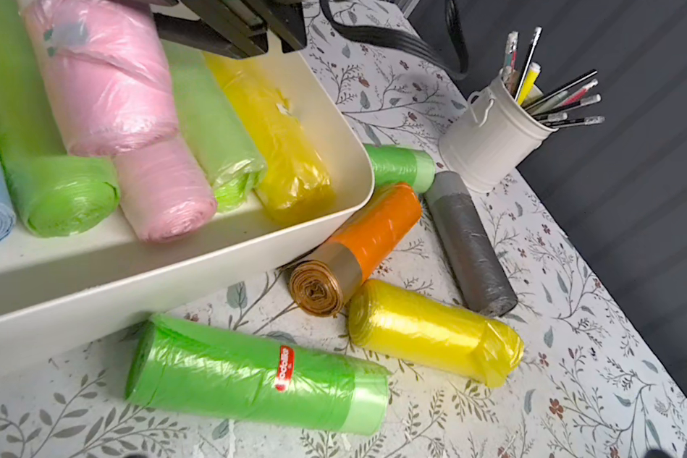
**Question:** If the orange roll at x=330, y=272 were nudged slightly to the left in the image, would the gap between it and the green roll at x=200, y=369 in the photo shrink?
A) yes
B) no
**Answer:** A) yes

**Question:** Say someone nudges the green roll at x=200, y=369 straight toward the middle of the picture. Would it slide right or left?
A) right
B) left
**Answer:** A) right

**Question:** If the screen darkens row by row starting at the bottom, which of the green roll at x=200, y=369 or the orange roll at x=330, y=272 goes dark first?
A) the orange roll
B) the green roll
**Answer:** B) the green roll

